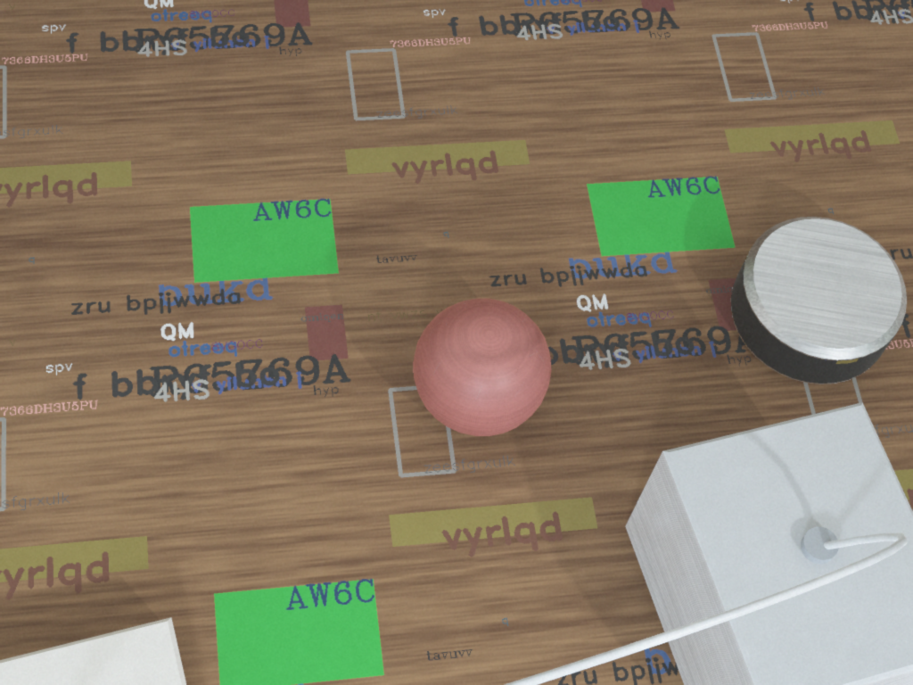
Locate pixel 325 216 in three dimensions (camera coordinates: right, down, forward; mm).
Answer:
(-69, -67, 834)

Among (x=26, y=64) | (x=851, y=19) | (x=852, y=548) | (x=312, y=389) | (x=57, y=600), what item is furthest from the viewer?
(x=851, y=19)

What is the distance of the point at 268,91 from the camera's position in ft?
2.854

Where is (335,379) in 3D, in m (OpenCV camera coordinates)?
(-0.061, 0.019, 0.788)

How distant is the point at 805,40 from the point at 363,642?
1.470ft

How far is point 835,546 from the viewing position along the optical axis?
66.0 cm

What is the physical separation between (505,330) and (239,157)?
7.95 inches

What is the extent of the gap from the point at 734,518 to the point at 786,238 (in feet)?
0.648

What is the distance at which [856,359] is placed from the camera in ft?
2.586

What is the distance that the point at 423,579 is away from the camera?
742 mm

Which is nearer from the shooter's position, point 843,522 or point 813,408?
point 843,522

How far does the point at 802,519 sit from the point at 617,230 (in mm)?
228

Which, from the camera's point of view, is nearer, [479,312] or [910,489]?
[479,312]

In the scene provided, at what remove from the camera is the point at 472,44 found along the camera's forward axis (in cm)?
89.9

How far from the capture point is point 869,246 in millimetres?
815

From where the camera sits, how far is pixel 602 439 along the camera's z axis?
2.580 feet

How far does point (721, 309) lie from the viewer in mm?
830
